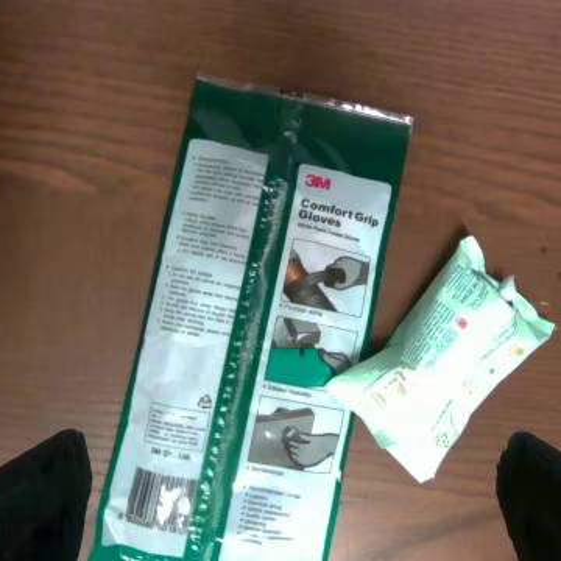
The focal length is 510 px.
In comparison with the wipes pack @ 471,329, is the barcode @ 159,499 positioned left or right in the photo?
Left.

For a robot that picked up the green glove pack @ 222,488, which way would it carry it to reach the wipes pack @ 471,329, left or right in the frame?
Right.

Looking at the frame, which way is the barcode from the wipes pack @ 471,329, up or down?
Down.

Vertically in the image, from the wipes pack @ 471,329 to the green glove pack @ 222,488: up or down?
Down.

